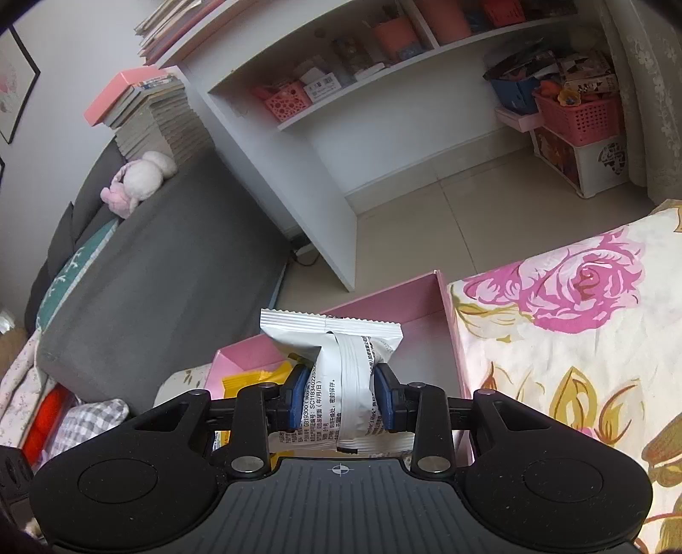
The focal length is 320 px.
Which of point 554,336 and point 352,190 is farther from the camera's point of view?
point 352,190

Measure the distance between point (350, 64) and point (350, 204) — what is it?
1.701 feet

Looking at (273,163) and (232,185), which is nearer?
(273,163)

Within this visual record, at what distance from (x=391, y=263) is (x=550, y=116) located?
61.0cm

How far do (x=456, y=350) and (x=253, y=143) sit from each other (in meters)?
0.645

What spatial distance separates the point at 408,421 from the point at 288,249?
1084mm

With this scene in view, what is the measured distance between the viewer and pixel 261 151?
0.655 meters

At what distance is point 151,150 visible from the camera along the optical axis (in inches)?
26.66

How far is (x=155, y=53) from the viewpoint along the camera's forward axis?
0.380 m

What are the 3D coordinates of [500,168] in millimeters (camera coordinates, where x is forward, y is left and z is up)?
(906, -526, 420)

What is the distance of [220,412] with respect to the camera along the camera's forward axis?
3.32 inches

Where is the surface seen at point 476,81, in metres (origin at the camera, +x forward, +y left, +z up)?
(0.776, -0.427, 0.676)

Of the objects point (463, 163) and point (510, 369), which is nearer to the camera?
point (510, 369)

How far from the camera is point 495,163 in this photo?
3.076ft

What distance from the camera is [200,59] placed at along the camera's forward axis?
0.457m

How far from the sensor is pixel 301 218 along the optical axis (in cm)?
73.4

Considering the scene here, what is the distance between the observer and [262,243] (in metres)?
1.000

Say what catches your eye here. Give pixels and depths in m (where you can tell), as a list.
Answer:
- grey sofa (171,256): 0.654 m
- white snack packet (341,367): 0.125 m
- yellow packet (256,379)
